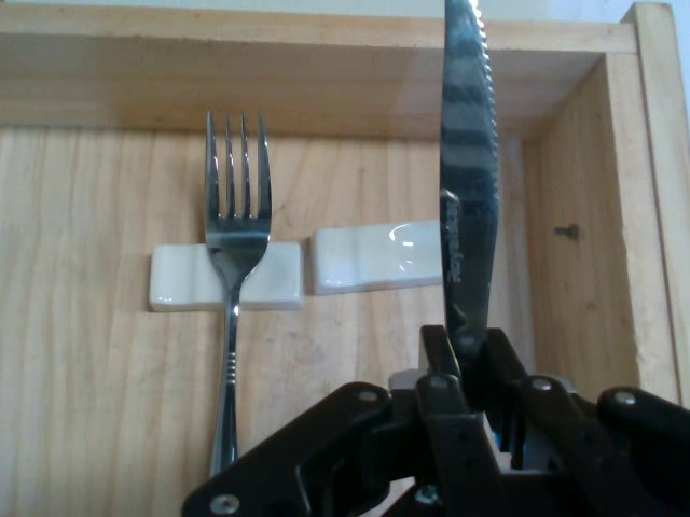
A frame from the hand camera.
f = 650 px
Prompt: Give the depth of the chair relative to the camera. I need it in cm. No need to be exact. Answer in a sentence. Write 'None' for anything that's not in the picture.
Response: None

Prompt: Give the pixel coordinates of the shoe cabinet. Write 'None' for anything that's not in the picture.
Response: None

